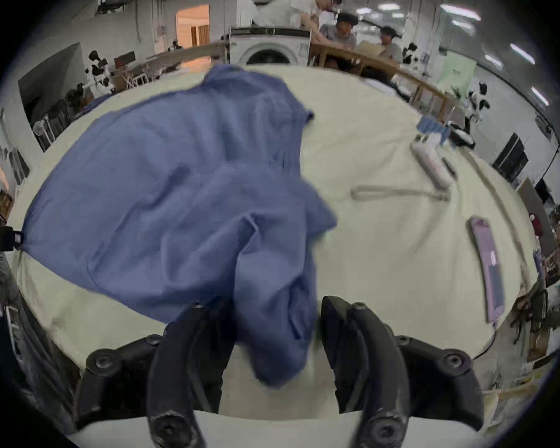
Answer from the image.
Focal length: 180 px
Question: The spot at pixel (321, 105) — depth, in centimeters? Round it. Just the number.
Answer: 29

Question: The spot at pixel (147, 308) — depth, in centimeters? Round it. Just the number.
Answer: 10

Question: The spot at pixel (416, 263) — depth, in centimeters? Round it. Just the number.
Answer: 13

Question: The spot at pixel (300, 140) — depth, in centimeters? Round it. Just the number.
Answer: 21

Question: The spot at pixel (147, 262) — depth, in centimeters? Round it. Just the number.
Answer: 11

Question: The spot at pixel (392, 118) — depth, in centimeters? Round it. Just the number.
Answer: 32

